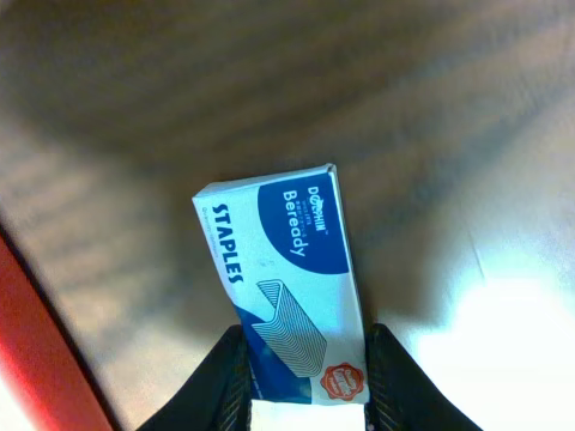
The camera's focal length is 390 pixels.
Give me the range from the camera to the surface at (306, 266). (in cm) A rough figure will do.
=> 8 centimeters
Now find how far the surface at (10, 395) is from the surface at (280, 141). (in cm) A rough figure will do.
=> 9 centimeters
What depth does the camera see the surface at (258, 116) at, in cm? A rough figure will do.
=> 9 centimeters
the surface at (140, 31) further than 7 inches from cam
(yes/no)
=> no
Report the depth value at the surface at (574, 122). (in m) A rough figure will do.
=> 0.08 meters
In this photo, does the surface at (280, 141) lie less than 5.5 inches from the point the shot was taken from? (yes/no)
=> yes
